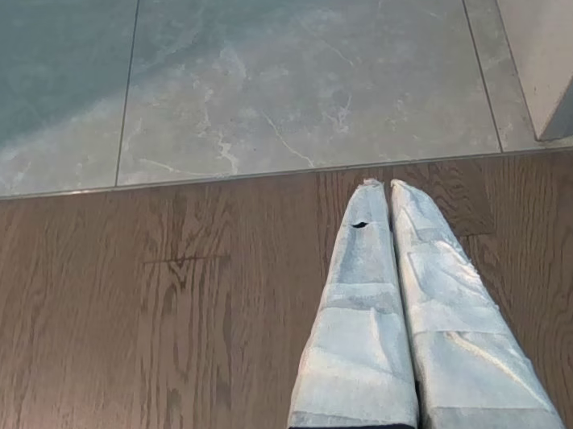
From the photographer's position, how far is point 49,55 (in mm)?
988

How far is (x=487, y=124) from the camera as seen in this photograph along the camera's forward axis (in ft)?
2.699

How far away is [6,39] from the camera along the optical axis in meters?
1.015

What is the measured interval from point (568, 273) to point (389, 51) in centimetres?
47.4

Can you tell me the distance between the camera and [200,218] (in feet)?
2.642

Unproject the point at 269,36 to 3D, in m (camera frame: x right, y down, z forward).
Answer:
(-0.029, -0.318, 0.955)

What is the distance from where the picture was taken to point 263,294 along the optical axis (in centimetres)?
74.1

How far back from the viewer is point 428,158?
2.649 feet

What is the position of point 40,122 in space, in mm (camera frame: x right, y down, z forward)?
(-405, -152, 919)

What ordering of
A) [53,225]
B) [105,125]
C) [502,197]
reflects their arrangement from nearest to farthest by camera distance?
1. [502,197]
2. [53,225]
3. [105,125]

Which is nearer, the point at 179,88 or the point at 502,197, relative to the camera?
the point at 502,197

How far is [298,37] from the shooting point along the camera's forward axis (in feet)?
3.111

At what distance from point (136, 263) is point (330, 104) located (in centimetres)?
39.5

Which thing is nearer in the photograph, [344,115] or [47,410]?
[47,410]

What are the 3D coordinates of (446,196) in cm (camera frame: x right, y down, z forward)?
(23.8, -2.6, 76.8)

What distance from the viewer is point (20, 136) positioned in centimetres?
91.1

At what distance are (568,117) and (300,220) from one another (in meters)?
0.426

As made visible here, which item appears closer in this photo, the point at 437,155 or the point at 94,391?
the point at 94,391

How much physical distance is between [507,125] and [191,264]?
1.760ft

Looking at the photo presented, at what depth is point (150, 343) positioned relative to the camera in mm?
730

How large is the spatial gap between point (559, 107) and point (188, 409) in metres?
0.655

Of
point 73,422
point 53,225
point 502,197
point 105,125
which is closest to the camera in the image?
point 73,422

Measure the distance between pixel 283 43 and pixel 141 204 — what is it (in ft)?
1.239
